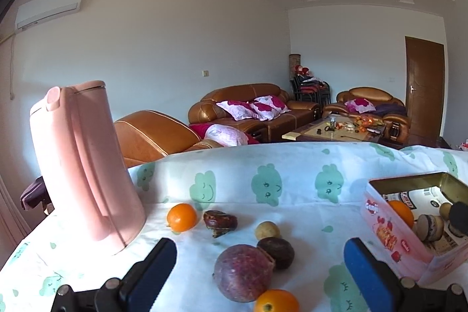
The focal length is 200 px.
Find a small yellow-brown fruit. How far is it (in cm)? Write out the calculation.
Position in the image: (267, 230)
Endpoints: (254, 231), (279, 228)
Size in the image = sqrt((279 - 254)^2 + (231 - 228)^2) = 25 px
True size ≈ 2.7 cm
Depth = focal length * true size / size in the image = 200 * 2.7 / 25 = 21.6 cm
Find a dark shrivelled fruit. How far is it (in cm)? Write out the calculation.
Position in the image: (219, 221)
Endpoints: (206, 226), (233, 215)
Size in the image = sqrt((233 - 206)^2 + (226 - 215)^2) = 29 px
True size ≈ 3.5 cm
Depth = focal length * true size / size in the image = 200 * 3.5 / 29 = 24.1 cm
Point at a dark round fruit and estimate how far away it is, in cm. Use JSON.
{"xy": [277, 252], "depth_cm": 18.4}
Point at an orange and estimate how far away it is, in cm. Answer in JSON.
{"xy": [276, 310], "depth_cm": 12.2}
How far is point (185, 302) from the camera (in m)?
0.157
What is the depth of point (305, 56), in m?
3.921
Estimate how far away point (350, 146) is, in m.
0.315
